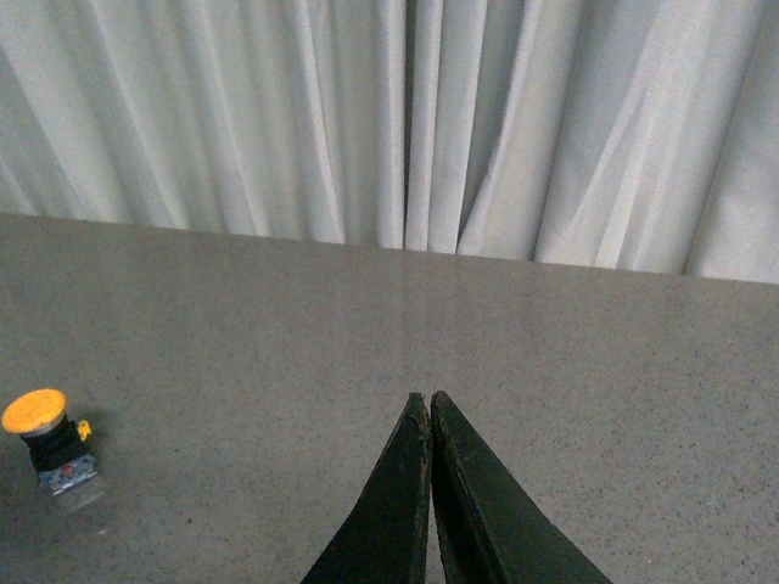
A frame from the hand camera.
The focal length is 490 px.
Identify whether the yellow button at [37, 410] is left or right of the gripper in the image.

left

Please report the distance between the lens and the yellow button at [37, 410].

327 mm

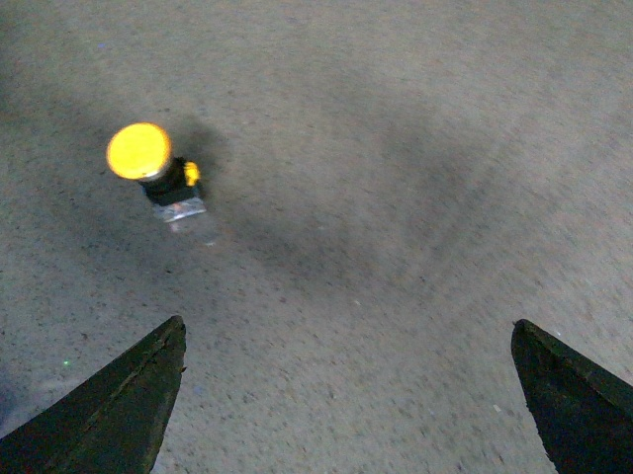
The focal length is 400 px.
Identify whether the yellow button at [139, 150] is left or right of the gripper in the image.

left

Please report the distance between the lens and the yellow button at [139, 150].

238 mm

